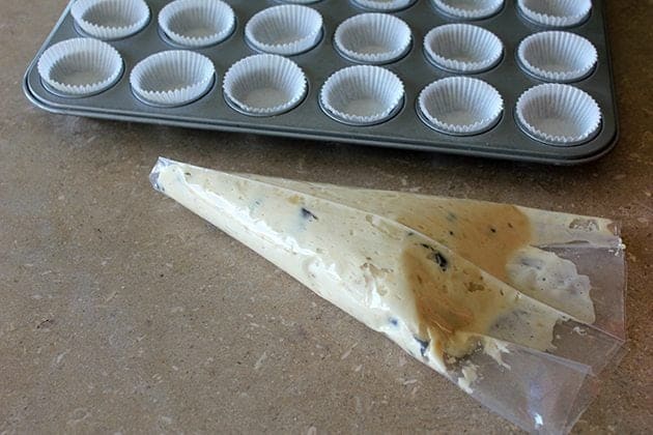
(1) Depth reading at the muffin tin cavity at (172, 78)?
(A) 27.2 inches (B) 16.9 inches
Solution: A
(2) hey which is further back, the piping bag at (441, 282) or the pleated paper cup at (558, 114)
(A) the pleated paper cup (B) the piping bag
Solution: A
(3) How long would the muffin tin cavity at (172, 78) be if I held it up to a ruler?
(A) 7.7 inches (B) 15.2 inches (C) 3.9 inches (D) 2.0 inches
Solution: D
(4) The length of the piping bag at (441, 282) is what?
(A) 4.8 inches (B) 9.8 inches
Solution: B
